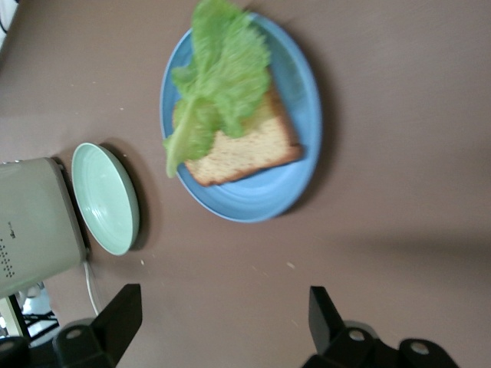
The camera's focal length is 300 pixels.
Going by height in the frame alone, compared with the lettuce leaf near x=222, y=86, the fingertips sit lower.
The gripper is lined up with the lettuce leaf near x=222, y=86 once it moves 0.9 cm left and 13.3 cm up.
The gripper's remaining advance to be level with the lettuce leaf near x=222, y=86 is 10.5 cm.
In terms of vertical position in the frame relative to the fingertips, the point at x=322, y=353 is further down.
